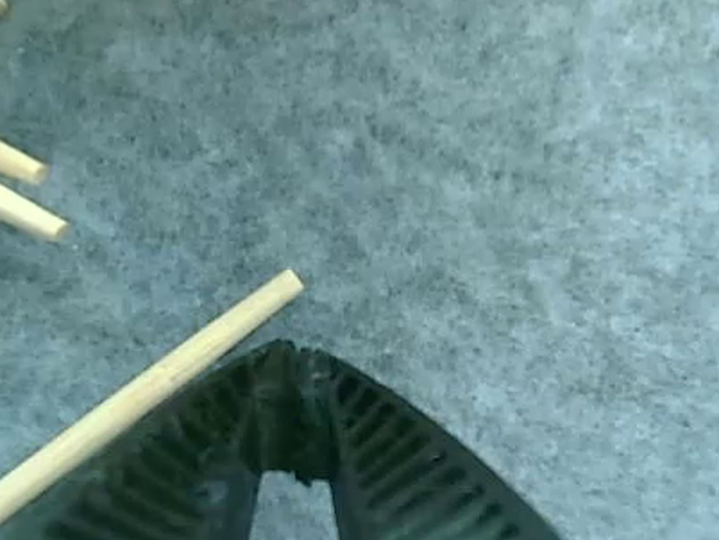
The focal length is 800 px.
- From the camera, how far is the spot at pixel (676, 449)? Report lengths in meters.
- Depth: 0.142 m.
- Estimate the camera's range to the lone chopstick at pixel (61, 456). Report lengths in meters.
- Around 0.132 m.
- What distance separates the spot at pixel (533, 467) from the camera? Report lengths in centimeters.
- Somewhere near 14.1 cm.
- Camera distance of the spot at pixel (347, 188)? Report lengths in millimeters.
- It's 144 mm away.
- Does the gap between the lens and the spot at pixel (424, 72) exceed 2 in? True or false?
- True.
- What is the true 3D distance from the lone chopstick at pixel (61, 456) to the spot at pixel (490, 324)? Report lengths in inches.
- The distance is about 2.9 in.
